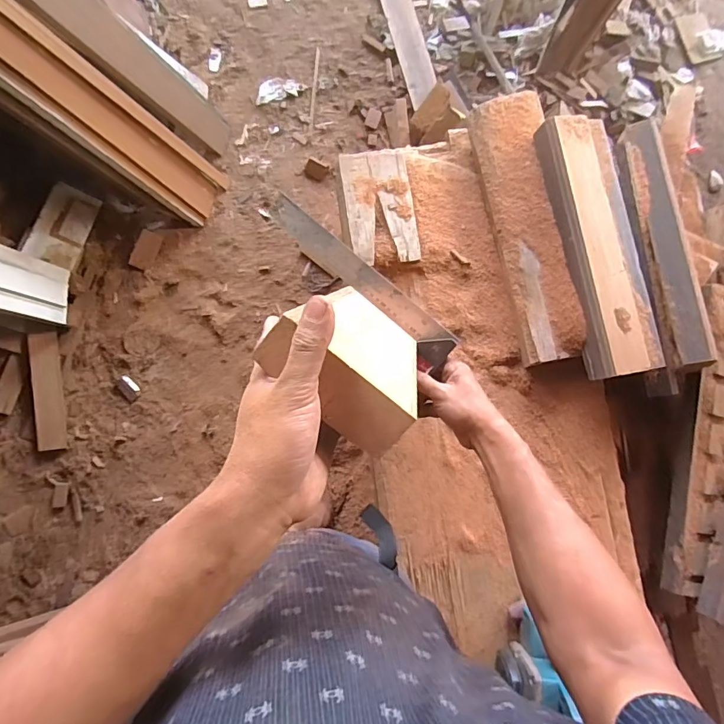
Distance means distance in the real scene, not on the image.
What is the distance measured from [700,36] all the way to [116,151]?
6.682 ft

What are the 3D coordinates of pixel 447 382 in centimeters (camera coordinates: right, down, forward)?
(10.6, 2.6, 57.3)

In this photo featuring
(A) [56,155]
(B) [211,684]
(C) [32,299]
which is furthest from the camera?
(A) [56,155]

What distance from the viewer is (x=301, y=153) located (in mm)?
1456

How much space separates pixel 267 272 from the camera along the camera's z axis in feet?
4.66

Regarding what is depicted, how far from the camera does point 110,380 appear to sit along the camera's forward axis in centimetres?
135.5

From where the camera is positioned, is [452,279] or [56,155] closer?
[452,279]

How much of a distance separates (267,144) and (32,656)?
1.47 metres

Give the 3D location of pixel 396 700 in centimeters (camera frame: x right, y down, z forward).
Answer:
(2.0, 20.0, 27.3)

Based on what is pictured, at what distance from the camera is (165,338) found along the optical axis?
1370 millimetres

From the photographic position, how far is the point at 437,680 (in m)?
0.30

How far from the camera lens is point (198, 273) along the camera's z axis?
54.96 inches

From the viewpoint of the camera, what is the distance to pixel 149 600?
259 mm

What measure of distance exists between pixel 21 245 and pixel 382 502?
1.26 metres

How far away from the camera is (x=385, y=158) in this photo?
0.82 metres

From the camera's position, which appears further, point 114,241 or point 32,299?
point 114,241

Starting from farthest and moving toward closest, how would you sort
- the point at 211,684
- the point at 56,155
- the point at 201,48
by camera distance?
the point at 201,48 > the point at 56,155 > the point at 211,684

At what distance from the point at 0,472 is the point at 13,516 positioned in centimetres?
12.7

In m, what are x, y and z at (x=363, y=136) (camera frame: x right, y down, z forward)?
(0.005, -0.731, 1.496)

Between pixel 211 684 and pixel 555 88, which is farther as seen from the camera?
pixel 555 88

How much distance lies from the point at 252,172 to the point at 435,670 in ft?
4.72

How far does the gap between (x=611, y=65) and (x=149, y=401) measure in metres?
1.80

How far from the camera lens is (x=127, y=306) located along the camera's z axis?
1365mm
